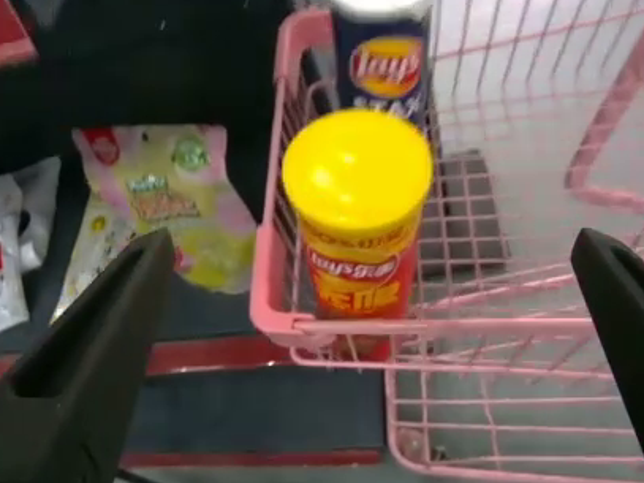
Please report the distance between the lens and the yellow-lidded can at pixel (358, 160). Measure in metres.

From the lens, the yellow-lidded can at pixel (358, 160) is about 0.240 metres away.

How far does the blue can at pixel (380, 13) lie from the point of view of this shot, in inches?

The camera is separated from the blue can at pixel (380, 13) by 12.3 inches.

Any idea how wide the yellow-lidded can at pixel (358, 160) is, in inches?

The width of the yellow-lidded can at pixel (358, 160) is 2.2 inches.

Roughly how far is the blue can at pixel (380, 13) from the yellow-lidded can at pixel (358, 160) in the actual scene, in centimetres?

Going straight from the blue can at pixel (380, 13) to the yellow-lidded can at pixel (358, 160) covers 12.8 centimetres.

